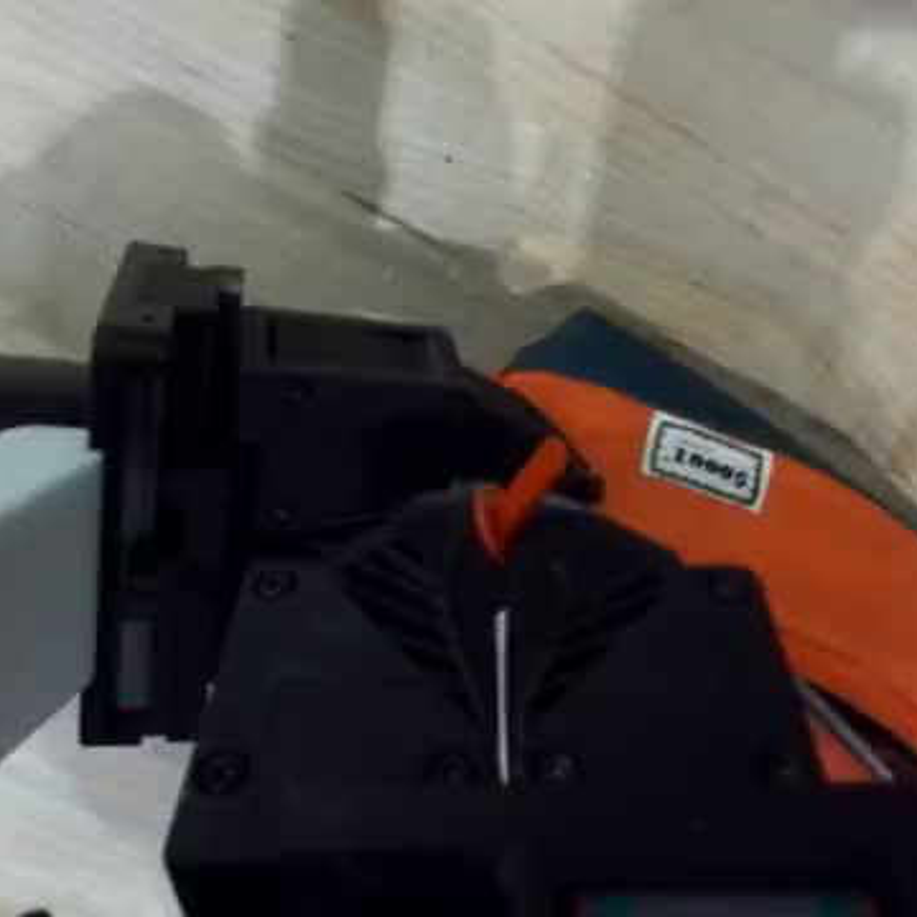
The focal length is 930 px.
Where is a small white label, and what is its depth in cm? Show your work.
Position in the image: (701, 459)
Edges: (647, 441), (768, 482)
Size in pixels = sqrt((768 - 647)^2 + (482 - 441)^2) = 128 px
True size ≈ 3.2 cm
Depth = focal length * true size / size in pixels = 930 * 3.2 / 128 = 23.2 cm
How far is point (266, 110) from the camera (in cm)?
27.9
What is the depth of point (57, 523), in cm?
16.8
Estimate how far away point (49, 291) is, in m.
0.307
